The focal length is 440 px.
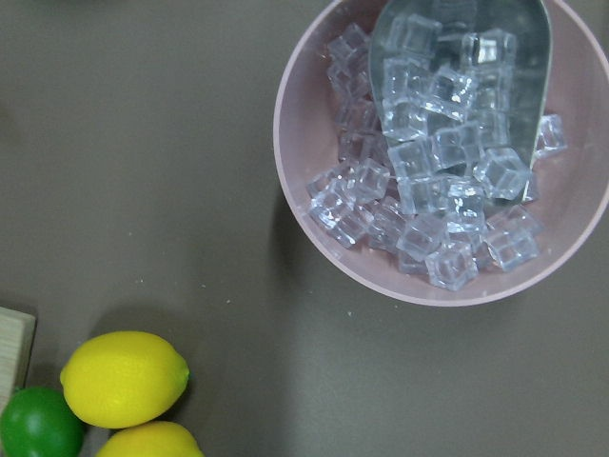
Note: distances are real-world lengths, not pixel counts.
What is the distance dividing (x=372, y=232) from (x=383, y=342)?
4.08 inches

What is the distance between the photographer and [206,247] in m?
0.36

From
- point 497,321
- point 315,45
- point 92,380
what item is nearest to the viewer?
point 315,45

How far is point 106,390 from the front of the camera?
30.2 centimetres

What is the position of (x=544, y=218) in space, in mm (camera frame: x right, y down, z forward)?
(159, -6, 292)

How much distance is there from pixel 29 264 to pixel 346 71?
30.2 cm

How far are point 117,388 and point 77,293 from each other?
0.10 meters

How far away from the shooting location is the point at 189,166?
1.185ft

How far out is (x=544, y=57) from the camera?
25.5 centimetres

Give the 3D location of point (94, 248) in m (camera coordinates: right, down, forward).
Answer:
(-0.176, 0.018, 0.366)

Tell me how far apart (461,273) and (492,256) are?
2.4 centimetres

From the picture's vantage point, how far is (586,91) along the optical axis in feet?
0.88

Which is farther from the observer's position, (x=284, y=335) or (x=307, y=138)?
(x=284, y=335)

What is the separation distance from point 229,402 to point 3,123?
301 millimetres

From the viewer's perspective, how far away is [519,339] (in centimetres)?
34.9

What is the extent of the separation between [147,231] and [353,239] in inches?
6.92

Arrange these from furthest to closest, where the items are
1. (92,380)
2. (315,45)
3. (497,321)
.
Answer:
(497,321)
(92,380)
(315,45)

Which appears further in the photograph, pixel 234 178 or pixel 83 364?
pixel 234 178

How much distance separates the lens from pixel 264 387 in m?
0.36

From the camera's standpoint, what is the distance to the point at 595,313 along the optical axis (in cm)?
34.6

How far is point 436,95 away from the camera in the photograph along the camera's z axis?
265 mm

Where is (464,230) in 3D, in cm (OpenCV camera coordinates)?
(9.6, 0.2, 26.5)

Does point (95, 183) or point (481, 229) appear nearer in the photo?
point (481, 229)
